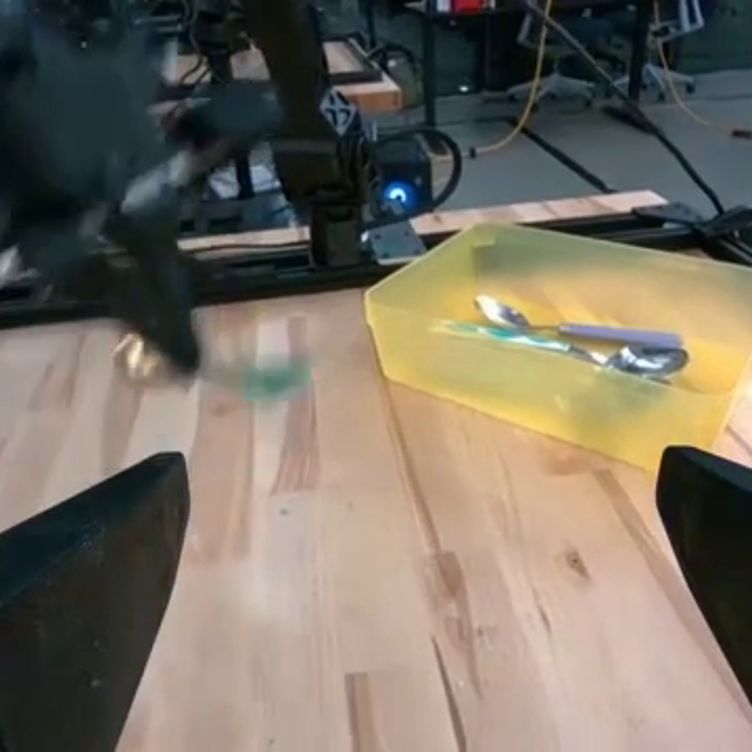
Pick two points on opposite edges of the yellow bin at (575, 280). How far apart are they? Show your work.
Actual size ≈ 27.6 cm
Edges: (367, 302), (745, 377)
Apparent size = √((745 − 367)² + (377 − 302)²) = 385 px
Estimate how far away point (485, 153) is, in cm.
391.8
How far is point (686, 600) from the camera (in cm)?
33.4
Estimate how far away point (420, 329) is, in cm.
47.0
